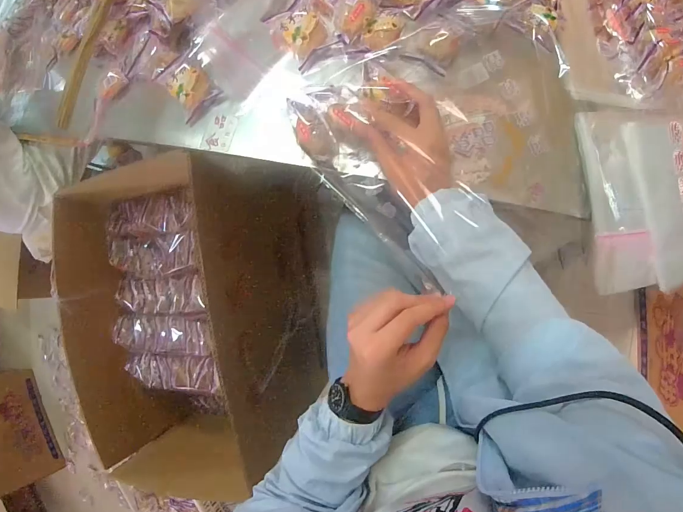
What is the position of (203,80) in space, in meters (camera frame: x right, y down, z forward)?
(-0.197, -0.238, 0.448)

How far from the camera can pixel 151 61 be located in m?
0.462

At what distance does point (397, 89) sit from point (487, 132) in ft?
0.437

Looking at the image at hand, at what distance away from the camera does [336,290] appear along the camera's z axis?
0.565m

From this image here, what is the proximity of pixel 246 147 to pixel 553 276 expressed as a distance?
966 mm

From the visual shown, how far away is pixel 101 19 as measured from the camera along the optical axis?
0.342 meters

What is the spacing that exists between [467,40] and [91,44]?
1.686 feet

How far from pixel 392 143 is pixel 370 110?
4.9 centimetres

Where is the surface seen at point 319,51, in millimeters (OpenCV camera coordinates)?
(-34, -279, 452)

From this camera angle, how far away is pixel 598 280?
38.3 cm

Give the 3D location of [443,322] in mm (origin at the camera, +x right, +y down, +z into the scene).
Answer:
(88, 60, 312)

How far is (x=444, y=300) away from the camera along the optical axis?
299 mm

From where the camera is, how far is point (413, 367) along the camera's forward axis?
30.7cm

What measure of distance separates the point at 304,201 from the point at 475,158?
2.409 feet

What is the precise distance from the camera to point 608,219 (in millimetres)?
368

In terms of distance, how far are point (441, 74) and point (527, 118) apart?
127 mm

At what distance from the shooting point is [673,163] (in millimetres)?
347

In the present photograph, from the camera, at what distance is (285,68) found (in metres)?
0.462
